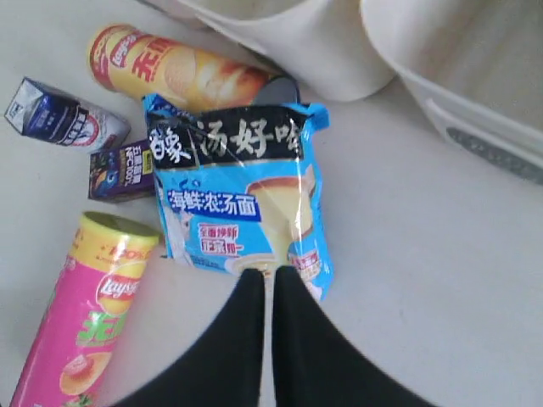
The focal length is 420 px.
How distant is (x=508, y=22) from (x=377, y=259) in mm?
187

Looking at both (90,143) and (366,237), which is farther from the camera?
(90,143)

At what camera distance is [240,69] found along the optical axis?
0.320 meters

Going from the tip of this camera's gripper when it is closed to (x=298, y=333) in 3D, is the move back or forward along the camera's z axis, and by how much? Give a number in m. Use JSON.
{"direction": "back", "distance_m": 0.038}

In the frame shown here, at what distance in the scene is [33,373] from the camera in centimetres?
34.7

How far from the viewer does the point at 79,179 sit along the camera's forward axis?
48.1 centimetres

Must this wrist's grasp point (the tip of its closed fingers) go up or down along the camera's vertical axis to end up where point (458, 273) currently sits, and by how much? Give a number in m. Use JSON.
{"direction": "down", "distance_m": 0.025}

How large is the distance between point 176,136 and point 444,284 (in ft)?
0.696

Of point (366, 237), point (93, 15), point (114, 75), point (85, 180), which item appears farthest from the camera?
point (93, 15)

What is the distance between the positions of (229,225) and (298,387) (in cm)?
24.2

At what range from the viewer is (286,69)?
283 mm

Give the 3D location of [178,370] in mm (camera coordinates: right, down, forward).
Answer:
(-15, 30, 69)

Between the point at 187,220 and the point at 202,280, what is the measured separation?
7.2 cm

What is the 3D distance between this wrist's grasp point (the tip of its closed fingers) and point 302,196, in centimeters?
15.5

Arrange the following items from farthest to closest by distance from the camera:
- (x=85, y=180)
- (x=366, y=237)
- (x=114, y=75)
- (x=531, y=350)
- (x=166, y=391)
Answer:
(x=85, y=180) > (x=114, y=75) > (x=366, y=237) > (x=531, y=350) > (x=166, y=391)

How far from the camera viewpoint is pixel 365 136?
329mm

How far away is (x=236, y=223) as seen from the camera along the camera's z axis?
30.0 centimetres

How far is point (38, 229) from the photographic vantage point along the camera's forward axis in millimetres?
495

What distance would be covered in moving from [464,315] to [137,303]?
0.284m

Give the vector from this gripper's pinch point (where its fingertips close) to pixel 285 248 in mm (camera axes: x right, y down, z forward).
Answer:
(11, 11, 164)

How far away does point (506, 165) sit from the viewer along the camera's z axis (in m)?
0.250

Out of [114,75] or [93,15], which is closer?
[114,75]

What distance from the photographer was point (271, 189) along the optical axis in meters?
0.278

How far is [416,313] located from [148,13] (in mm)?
426

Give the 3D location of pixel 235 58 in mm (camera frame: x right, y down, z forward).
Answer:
(-34, -123, 406)

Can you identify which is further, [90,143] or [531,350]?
[90,143]

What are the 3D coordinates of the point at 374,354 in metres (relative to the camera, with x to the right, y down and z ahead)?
(0.071, 0.116, 0.287)
